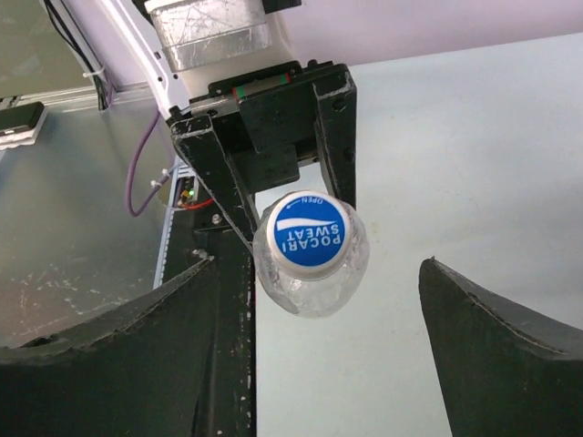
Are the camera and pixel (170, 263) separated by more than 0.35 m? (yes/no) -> yes
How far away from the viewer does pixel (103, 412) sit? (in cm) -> 7.4 cm.
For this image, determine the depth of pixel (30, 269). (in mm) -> Roughly 578 mm.
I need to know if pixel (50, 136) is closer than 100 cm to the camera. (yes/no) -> yes
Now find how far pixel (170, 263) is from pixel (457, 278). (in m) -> approx 0.482 m
